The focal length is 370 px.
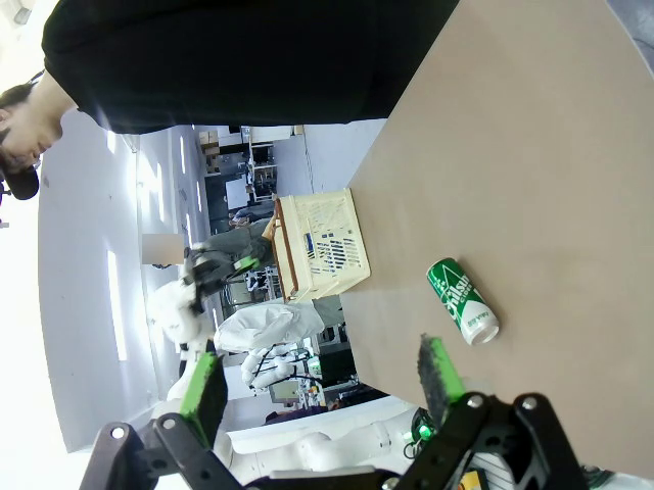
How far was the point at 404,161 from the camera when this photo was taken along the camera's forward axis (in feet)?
2.156

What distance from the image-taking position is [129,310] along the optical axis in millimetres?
3505

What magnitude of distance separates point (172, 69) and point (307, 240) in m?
0.520

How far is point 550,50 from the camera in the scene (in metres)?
0.278

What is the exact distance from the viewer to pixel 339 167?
3078mm

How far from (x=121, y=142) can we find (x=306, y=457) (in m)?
4.294

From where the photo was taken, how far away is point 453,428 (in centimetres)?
8.8

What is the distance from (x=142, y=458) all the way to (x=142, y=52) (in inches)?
23.34

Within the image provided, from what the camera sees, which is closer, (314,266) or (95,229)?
(314,266)

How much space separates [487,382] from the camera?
49.3cm

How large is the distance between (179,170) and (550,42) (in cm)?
528.8

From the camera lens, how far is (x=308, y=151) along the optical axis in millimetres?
4072

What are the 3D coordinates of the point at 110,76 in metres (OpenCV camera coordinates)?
(-0.360, -0.294, 0.488)

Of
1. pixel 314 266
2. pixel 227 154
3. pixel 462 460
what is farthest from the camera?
pixel 227 154

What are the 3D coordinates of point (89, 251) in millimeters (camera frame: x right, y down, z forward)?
(-2087, -3, 2764)

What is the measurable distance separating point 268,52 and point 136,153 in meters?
4.717

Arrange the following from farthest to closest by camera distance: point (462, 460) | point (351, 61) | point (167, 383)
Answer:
1. point (167, 383)
2. point (351, 61)
3. point (462, 460)

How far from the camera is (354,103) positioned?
2.218 feet

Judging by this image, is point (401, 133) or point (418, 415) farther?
point (418, 415)

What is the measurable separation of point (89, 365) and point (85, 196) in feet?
4.913

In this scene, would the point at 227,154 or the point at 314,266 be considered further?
the point at 227,154

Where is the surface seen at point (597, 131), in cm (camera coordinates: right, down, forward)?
(24.5, -10.9, 25.5)

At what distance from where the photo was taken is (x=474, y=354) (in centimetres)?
52.5
